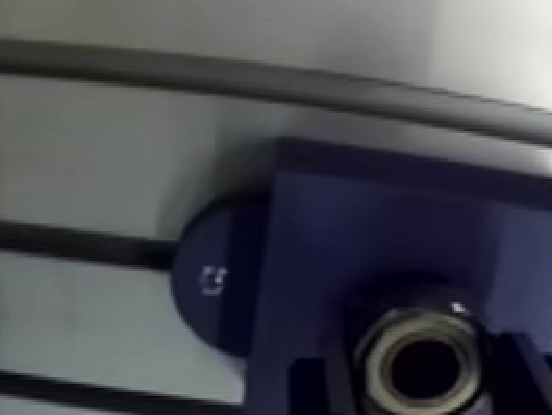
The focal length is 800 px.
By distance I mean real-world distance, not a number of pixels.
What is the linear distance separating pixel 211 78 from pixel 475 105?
6.7 cm

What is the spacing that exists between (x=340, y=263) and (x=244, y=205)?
29 mm

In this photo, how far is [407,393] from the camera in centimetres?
17.6

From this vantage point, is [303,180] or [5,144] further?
[5,144]

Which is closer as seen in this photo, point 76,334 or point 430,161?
point 430,161

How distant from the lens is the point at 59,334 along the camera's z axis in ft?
0.728

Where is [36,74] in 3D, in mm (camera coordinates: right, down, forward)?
(-60, -35, 195)

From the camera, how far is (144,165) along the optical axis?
20.2cm

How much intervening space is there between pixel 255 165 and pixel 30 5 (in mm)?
69

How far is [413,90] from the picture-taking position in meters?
0.196

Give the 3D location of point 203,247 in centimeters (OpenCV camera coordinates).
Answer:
(-1.8, 1.0, 20.0)

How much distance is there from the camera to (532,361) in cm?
15.6

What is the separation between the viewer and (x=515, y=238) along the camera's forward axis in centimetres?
18.1

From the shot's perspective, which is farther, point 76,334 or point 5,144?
point 76,334

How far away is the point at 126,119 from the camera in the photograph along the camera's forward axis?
197 millimetres

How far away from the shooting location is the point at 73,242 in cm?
21.6

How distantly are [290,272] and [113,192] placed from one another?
53mm
